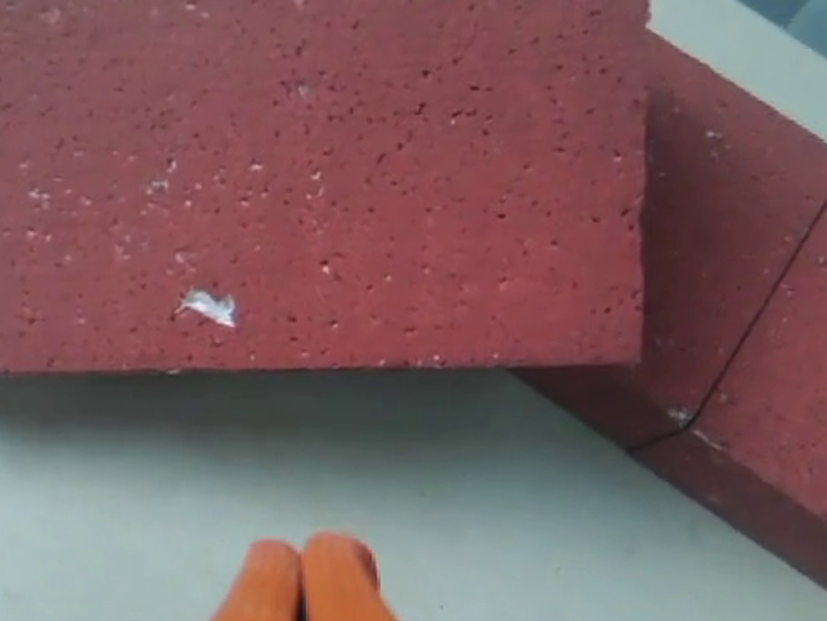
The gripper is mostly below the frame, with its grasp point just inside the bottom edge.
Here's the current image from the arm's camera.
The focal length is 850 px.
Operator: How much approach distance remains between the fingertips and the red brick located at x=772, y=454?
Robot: 5.6 inches.
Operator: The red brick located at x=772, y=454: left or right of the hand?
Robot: Right.
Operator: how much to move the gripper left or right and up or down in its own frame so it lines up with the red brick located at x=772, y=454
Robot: Right: 5.8 inches and down: 1.8 inches.
